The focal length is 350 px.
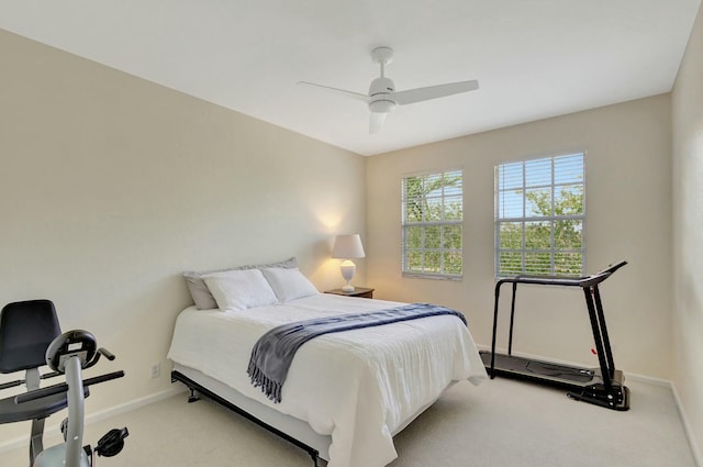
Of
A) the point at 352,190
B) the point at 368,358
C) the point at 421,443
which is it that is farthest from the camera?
the point at 352,190

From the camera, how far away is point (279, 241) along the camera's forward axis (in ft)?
13.6

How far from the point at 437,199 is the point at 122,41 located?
3.73 m

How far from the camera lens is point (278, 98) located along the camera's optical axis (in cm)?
332

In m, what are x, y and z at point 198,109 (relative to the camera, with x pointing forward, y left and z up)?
(3.35, 1.46, 1.19)

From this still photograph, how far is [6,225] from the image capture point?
7.55 feet

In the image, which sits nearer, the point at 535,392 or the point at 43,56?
the point at 43,56

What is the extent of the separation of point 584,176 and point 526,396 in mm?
2280

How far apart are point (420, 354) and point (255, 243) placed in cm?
227

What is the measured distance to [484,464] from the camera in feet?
7.01

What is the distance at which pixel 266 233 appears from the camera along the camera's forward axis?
3.99 metres

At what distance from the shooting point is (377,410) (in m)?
1.85

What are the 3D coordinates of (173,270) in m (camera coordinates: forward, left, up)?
(3.15, 1.60, -0.34)

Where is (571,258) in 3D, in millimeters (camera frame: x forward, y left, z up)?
(3744, -2353, -270)

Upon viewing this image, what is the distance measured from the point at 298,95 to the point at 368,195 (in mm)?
2458

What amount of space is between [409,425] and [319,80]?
281cm

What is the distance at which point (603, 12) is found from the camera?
2096mm

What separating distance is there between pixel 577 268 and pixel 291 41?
352 centimetres

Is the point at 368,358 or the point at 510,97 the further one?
the point at 510,97

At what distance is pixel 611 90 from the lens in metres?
3.17

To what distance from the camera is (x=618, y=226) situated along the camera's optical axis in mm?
3461

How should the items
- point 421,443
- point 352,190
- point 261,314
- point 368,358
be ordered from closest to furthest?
point 368,358 < point 421,443 < point 261,314 < point 352,190

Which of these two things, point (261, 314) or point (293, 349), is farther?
point (261, 314)
